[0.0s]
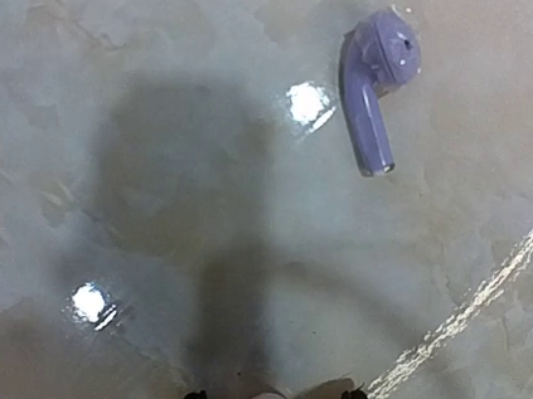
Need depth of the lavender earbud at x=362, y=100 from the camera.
The lavender earbud at x=362, y=100 appears at a camera distance of 8.4cm.

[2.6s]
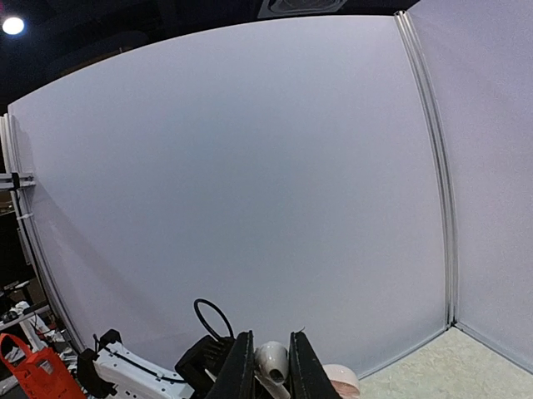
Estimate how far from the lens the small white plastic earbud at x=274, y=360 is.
Along the camera's viewing axis, the small white plastic earbud at x=274, y=360 is 8.0cm out.

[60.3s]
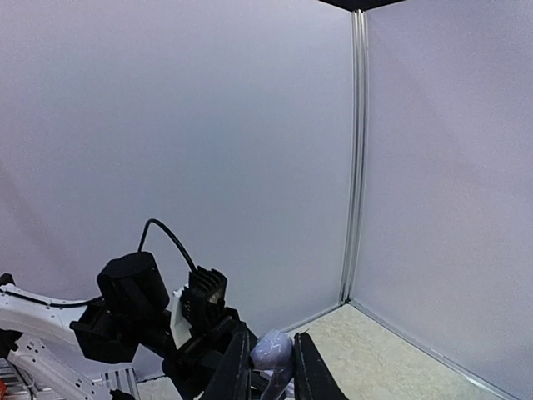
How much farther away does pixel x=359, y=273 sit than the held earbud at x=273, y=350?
Subtracting the depth of the held earbud at x=273, y=350 from that of pixel x=359, y=273 gives 80.9cm.

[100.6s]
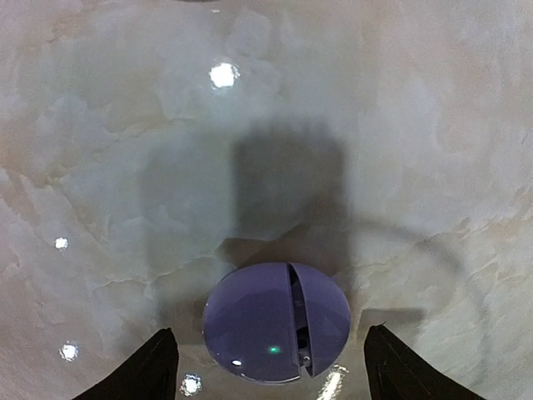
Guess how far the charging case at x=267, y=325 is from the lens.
The distance from the camera to the charging case at x=267, y=325 is 8.0cm.

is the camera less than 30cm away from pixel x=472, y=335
Yes.

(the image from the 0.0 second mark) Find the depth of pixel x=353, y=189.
The image puts pixel x=353, y=189 at a depth of 9.1cm.

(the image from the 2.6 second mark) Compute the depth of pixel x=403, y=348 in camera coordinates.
From where the picture was taken, pixel x=403, y=348 is about 71.1cm away.

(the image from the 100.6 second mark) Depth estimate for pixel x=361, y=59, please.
Pixel x=361, y=59 lies at roughly 8.3cm from the camera.

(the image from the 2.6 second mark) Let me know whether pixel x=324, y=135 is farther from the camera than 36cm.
Yes.

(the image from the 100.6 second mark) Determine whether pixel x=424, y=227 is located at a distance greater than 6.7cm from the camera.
Yes.

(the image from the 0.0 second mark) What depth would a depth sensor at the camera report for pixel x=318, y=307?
Measured from the camera, pixel x=318, y=307 is 9.4cm away.

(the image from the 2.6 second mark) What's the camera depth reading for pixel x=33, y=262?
From where the picture was taken, pixel x=33, y=262 is about 48.3cm away.

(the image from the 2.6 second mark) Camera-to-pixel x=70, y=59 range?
From where the picture was taken, pixel x=70, y=59 is about 194.5cm away.

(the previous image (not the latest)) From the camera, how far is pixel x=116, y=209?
Pixel x=116, y=209 lies at roughly 51.2cm from the camera.

